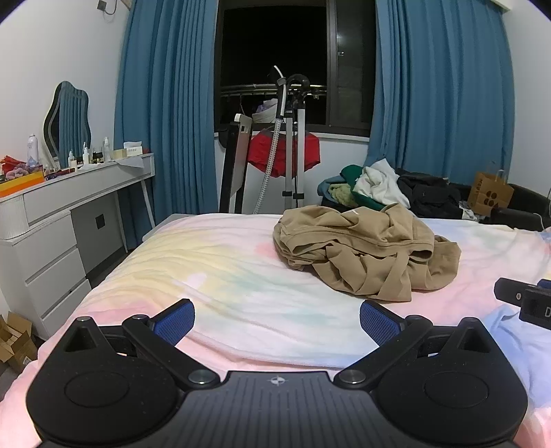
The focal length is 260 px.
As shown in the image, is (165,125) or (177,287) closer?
(177,287)

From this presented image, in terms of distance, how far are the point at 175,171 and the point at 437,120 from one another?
6.601ft

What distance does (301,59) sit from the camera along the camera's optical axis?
5.517 feet

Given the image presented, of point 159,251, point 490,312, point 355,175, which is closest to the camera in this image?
point 490,312

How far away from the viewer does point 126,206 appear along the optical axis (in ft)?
6.133

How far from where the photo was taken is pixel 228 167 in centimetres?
101.5

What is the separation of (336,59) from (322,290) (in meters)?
1.898

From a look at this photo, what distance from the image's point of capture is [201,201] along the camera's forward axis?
1.897m

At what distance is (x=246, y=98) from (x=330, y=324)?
2.234m

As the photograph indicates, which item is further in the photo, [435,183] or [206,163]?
[206,163]

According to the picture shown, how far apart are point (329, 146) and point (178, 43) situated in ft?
4.785

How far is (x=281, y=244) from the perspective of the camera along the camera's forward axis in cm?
43.7

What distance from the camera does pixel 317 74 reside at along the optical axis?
1.704 m

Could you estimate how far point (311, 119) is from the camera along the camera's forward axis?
1.846m

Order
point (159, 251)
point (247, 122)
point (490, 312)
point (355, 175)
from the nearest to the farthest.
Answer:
point (490, 312), point (159, 251), point (247, 122), point (355, 175)

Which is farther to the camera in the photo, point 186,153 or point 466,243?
point 186,153

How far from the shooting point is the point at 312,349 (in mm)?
249

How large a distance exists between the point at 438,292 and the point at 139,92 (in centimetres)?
225.7

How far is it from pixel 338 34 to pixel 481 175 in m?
1.490

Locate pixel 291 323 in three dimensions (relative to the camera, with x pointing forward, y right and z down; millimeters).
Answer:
(290, 16, 99)

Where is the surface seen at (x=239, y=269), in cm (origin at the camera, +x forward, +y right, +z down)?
(39.6, -6.0, 4.7)

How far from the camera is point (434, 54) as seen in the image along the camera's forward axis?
3.914 ft

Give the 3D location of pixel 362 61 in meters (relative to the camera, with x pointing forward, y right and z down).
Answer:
(1.527, 0.645, -1.358)
